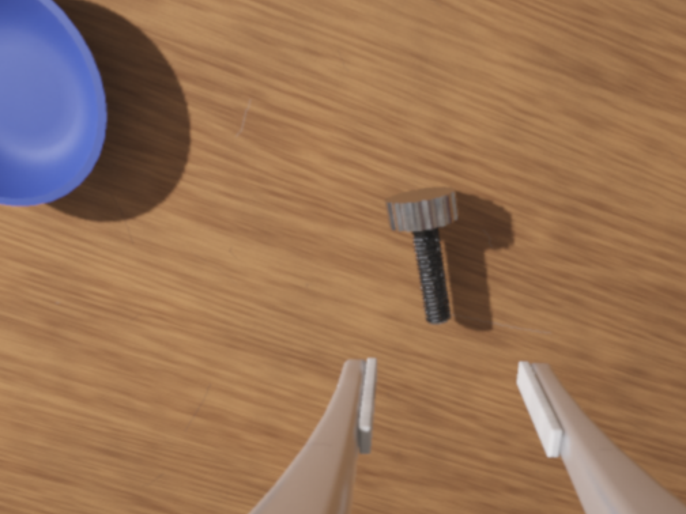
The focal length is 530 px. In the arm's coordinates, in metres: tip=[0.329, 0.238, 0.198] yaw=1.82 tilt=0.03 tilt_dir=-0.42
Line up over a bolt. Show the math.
Bolt: at (425, 216)
Where the gripper would land: (431, 247)
Gap right in the picture: about -0.003 m
Gap up in the picture: about 0.015 m
Picture right, in the arm's axes = (cos(yaw), sin(yaw)) = (cos(1.82), sin(1.82)) = (-0.247, 0.969)
Picture up, in the arm's axes = (-sin(yaw), cos(yaw)) = (-0.969, -0.247)
Move = gap right * picture right + gap up * picture up = -0.003 * (-0.247, 0.969) + 0.015 * (-0.969, -0.247) = (-0.014, -0.007) m
Target = tip + move = (0.329, 0.238) + (-0.014, -0.007) = (0.315, 0.231) m
Length of the move = sqrt((-0.014)^2 + (-0.007)^2) = 0.016 m
Lined up to begin with (within 0.02 m)? 0.016 < 0.02, so yes
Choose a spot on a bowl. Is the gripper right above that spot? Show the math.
Bowl: at (3, 86)
Where the gripper would land: (431, 247)
Gap right in the picture: about -0.171 m
Gap up in the picture: about 0.057 m
Picture right, in the arm's axes = (cos(yaw), sin(yaw)) = (cos(1.82), sin(1.82)) = (-0.247, 0.969)
Picture up, in the arm's axes = (-sin(yaw), cos(yaw)) = (-0.969, -0.247)
Move = gap right * picture right + gap up * picture up = -0.171 * (-0.247, 0.969) + 0.057 * (-0.969, -0.247) = (-0.013, -0.180) m
Target = tip + move = (0.329, 0.238) + (-0.013, -0.180) = (0.316, 0.058) m
Length of the move = sqrt((-0.013)^2 + (-0.180)^2) = 0.180 m
Lined up (within 0.02 m)? 0.180 >= 0.02, so no
